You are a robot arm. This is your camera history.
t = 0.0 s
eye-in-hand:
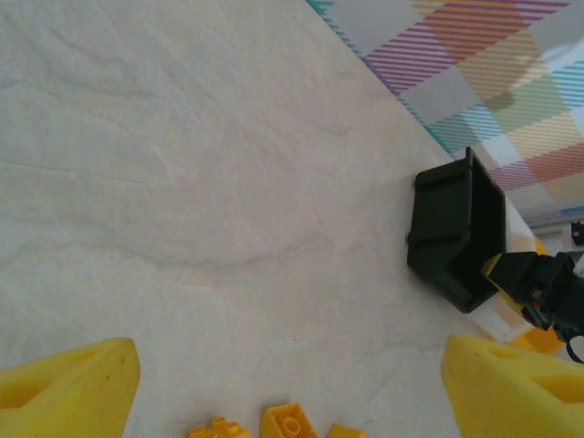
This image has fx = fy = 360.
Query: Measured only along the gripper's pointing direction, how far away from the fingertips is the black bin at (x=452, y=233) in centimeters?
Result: 28.9 centimeters
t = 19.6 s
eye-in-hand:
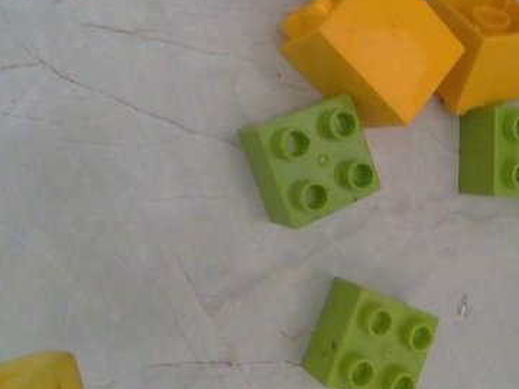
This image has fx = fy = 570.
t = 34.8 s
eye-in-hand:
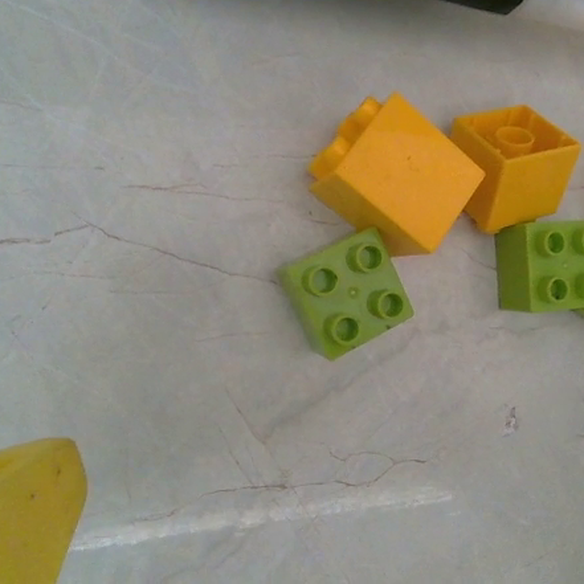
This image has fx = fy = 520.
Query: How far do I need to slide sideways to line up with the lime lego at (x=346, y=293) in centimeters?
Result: right 0.2 centimeters
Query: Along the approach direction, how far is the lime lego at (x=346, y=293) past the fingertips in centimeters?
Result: 7.2 centimeters
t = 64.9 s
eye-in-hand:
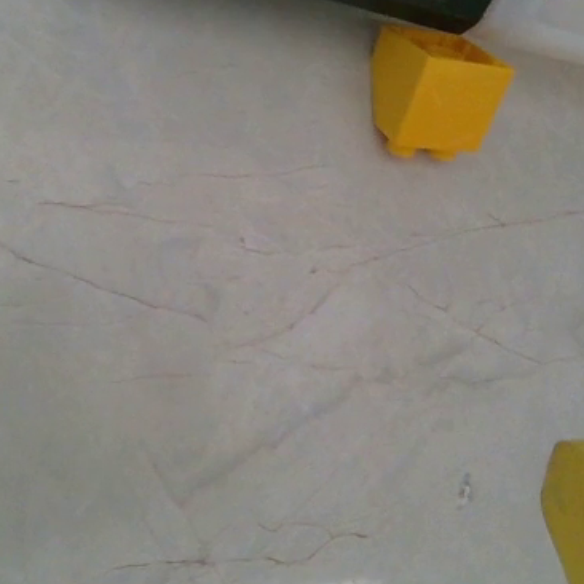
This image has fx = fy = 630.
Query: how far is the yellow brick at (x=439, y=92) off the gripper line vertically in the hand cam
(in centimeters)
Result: up 3.0 centimeters
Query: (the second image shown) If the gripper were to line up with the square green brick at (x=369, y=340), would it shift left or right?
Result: right
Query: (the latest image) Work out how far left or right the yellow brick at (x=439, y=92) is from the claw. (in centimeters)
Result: right 6.2 centimeters
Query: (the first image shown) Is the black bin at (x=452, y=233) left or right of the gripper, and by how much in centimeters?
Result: right 18.8 centimeters
